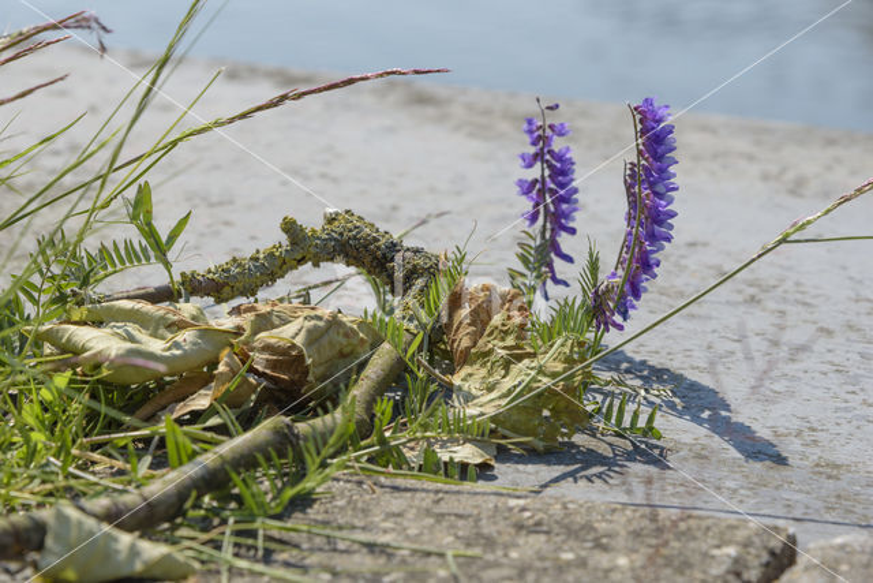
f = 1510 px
Question: I'm curious how long the purple flower located at x=643, y=215 is. In cm, please.
Answer: 8.1

Question: I'm curious how long the curled dry leaf located at x=138, y=348 is. In cm, please.
Answer: 6.2

Question: distance the purple flower located at x=643, y=215 and the curled dry leaf located at x=138, y=348
In cm, please.
Answer: 18.5

Question: Tell me how wide the green stem located at x=637, y=220 is. In cm, please.
Answer: 0.2

Question: width of the driftwood stick located at x=302, y=251 in cm?
Answer: 1.7

Question: I'd like to know the width of the purple flower located at x=643, y=215. In cm, please.
Answer: 1.6

